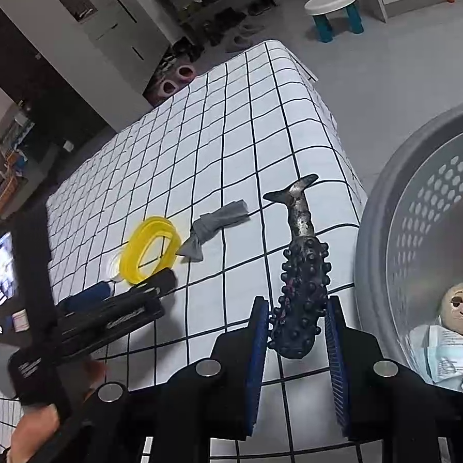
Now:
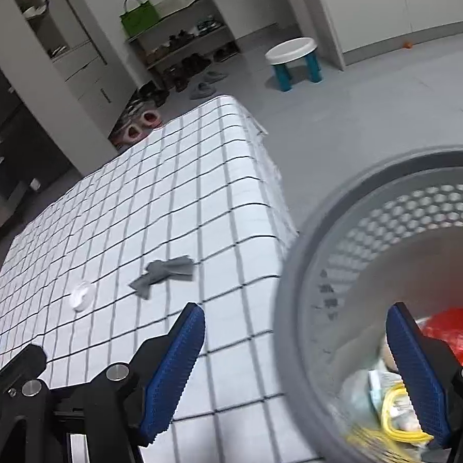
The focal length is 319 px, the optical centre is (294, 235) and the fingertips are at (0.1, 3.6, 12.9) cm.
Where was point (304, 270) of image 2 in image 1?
[388, 218]
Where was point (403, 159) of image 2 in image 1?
out of view
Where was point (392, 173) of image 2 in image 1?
out of view
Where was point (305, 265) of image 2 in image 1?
[389, 212]
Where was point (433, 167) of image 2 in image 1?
out of view
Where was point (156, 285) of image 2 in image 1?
[209, 241]
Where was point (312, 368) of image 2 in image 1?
[397, 322]
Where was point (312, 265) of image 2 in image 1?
[396, 213]
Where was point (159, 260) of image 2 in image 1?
[211, 211]
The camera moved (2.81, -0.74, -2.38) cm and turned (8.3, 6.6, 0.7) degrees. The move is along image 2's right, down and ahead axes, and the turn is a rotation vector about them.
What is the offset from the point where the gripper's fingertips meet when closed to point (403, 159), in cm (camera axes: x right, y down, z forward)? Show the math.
Same point in image 1: out of view, so can't triangulate
Estimated depth ≈ 24.3 cm
Right of the camera ≈ 8.9 cm
Down from the camera ≈ -6.2 cm
From the fingertips = (right, down, depth) - fingertips = (8.9, -6.2, 24.3) - (0.1, 3.6, 12.9) = (8.8, -9.8, 11.4) cm
Would closing now pinch that exact spot? no
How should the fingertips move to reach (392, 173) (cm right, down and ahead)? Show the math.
Same point in image 1: out of view, so can't triangulate
Estimated depth ≈ 24.8 cm
Right of the camera ≈ 8.0 cm
Down from the camera ≈ -5.0 cm
From the fingertips = (right, down, depth) - fingertips = (8.0, -5.0, 24.8) - (0.1, 3.6, 12.9) = (7.9, -8.6, 11.9) cm
Would closing now pinch that exact spot? no
